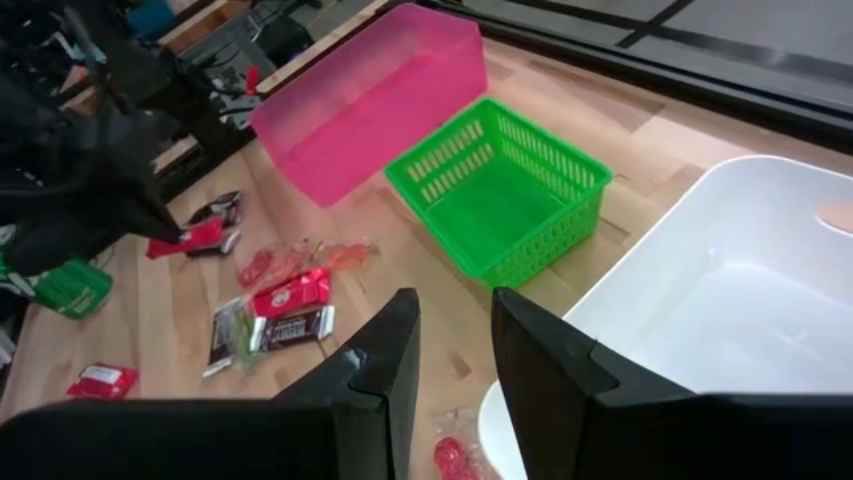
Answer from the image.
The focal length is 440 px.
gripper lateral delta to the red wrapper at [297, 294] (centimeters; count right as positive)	-12
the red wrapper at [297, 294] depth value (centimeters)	39
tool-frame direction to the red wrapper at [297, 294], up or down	down
